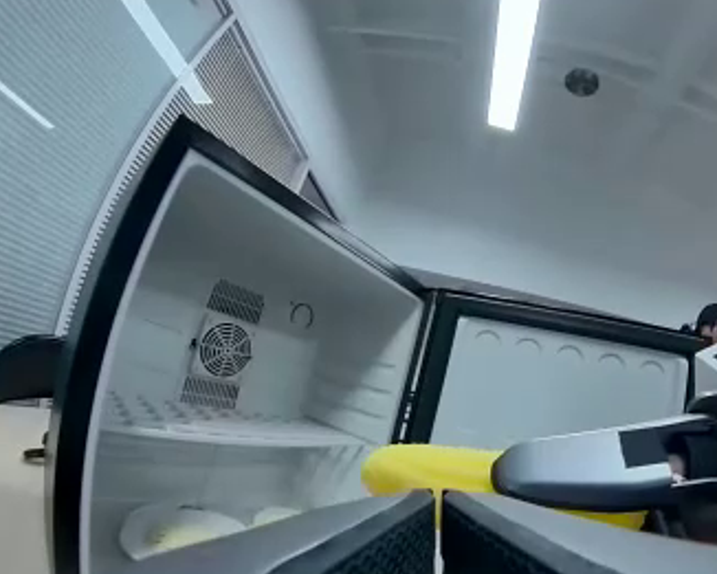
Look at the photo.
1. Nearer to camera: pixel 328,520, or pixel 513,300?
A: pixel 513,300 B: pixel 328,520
B
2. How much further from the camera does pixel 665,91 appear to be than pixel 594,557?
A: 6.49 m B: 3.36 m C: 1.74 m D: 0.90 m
C
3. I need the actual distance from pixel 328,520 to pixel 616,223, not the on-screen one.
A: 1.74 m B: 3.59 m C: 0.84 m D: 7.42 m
B
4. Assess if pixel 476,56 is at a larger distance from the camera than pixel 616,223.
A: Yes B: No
B
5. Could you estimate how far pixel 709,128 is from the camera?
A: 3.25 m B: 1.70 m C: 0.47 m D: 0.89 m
B
